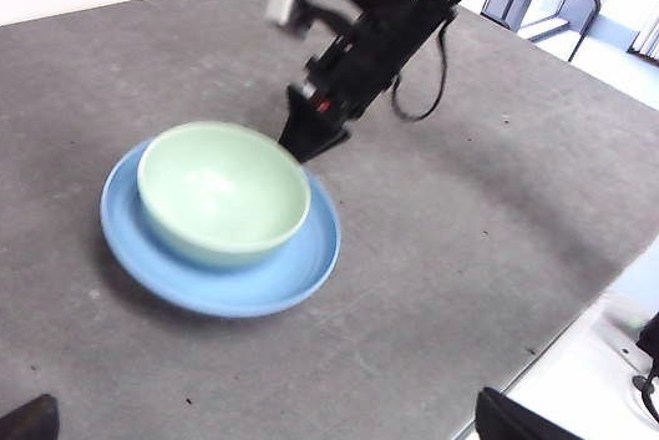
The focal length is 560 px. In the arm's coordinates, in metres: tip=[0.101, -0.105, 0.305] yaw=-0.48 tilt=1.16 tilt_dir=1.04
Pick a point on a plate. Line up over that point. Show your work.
Plate: pixel (236, 289)
Going straight down, the gripper lands: below the image
Offset right in the image ≈ -0.002 m
Offset up in the image ≈ 0.271 m
Image right, in the arm's axes = (cos(yaw), sin(yaw)) = (cos(-0.48), sin(-0.48)) = (0.887, -0.462)
Image up, in the arm's axes = (-sin(yaw), cos(yaw)) = (0.462, 0.887)
Move = offset right * image right + offset up * image up = -0.002 * (0.887, -0.462) + 0.271 * (0.462, 0.887) = (0.123, 0.241) m
Goal = tip + move = (0.101, -0.105) + (0.123, 0.241) = (0.224, 0.136) m
Length of the move = sqrt(0.123^2 + 0.241^2) = 0.271 m
Already lined up (within 0.02 m)? 0.271 >= 0.02, so no
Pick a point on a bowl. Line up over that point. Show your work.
Bowl: pixel (223, 190)
Going straight down, the gripper lands: below the image
Offset right in the image ≈ -0.019 m
Offset up in the image ≈ 0.369 m
Image right, in the arm's axes = (cos(yaw), sin(yaw)) = (cos(-0.48), sin(-0.48)) = (0.887, -0.462)
Image up, in the arm's axes = (-sin(yaw), cos(yaw)) = (0.462, 0.887)
Move = offset right * image right + offset up * image up = -0.019 * (0.887, -0.462) + 0.369 * (0.462, 0.887) = (0.154, 0.336) m
Goal = tip + move = (0.101, -0.105) + (0.154, 0.336) = (0.255, 0.231) m
Length of the move = sqrt(0.154^2 + 0.336^2) = 0.370 m
Already lined up (within 0.02 m)? 0.370 >= 0.02, so no
